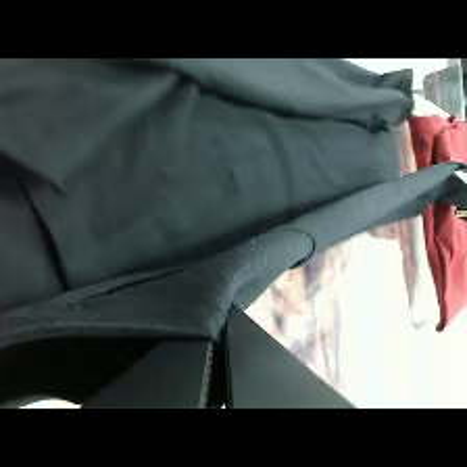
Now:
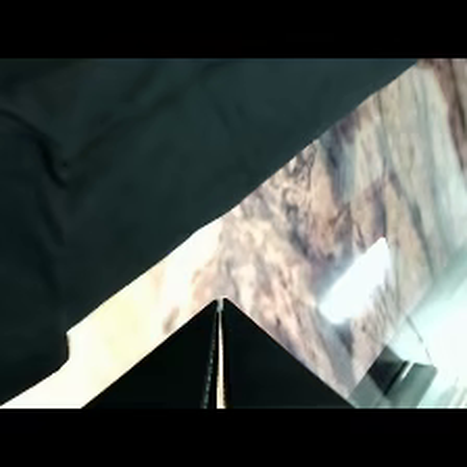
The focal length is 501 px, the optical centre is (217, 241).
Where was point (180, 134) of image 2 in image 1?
[262, 201]
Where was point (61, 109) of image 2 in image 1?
[211, 160]
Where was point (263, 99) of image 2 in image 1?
[307, 198]
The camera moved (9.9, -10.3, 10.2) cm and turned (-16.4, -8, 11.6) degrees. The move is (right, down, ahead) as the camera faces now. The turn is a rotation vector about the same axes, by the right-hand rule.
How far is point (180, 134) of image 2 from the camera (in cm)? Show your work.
Match in image 1: (262, 201)
Lens distortion: small
Corrected for the turn = (262, 201) rotated by (16.4, 8, -11.6) degrees = (314, 30)
Parallax in x = 314 - 180 = 134 px
Pixels from centre = 314 - 217 = 97 px
Depth = (focal length * move right - pixels from centre * move ahead) / parallax = (501 * 9.9 - 97 * 10.2) / 134 = (4959.9 - 989.4) / 134 = 3970.5 / 134 = 29.6 cm
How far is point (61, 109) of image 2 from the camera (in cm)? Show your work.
Match in image 1: (211, 160)
Lens distortion: small
Corrected for the turn = (211, 160) rotated by (16.4, 8, -11.6) degrees = (251, -3)
Parallax in x = 251 - 61 = 190 px
Pixels from centre = 251 - 217 = 34 px
Depth = (focal length * move right - pixels from centre * move ahead) / parallax = (501 * 9.9 - 34 * 10.2) / 190 = (4959.9 - 346.8) / 190 = 4613.1 / 190 = 24.3 cm
